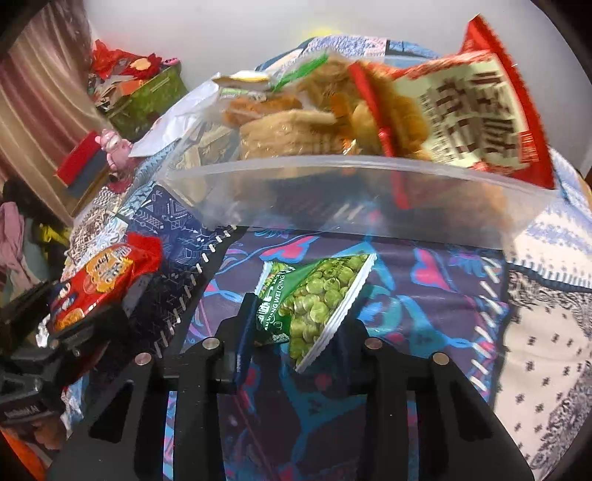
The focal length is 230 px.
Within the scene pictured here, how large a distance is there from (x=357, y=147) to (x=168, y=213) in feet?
0.66

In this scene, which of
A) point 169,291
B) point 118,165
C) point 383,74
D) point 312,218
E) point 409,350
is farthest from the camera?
point 118,165

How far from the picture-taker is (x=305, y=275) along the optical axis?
10.7cm

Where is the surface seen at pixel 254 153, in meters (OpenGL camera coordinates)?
(-0.022, 0.056, -0.131)

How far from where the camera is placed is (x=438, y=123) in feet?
0.23

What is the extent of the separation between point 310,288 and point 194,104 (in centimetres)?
83.7

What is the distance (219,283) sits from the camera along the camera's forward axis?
15.0cm

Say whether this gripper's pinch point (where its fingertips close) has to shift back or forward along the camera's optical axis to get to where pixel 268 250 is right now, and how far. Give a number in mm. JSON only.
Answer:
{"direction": "forward", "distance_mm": 28}

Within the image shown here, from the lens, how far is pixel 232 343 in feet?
0.26

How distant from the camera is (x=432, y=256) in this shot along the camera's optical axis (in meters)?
0.12

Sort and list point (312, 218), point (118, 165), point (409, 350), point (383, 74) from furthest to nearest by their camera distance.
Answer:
1. point (118, 165)
2. point (312, 218)
3. point (409, 350)
4. point (383, 74)

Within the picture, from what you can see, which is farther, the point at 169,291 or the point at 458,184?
the point at 169,291

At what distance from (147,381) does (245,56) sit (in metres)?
1.52

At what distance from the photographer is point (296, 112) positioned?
0.11 metres

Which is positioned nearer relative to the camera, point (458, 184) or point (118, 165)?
point (458, 184)

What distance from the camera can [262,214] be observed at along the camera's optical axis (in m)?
0.15

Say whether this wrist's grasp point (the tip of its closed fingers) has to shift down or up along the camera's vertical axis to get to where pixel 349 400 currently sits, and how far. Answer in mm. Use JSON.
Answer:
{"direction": "down", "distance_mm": 39}

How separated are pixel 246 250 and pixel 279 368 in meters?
0.09

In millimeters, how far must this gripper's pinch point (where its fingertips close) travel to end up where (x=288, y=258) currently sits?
34

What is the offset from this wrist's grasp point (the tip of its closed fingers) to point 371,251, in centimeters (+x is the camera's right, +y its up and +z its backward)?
(4.9, 3.3, -0.6)

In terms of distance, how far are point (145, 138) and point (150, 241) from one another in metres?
0.93

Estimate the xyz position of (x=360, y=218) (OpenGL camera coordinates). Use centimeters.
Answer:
(4.2, 1.6, -13.0)

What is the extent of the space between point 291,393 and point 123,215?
1.079 ft

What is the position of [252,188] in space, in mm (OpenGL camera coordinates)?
(-22, 33, -128)

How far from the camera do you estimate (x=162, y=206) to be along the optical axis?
225 mm

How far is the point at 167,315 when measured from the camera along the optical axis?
148mm

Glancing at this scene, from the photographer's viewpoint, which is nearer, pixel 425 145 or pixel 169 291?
pixel 425 145
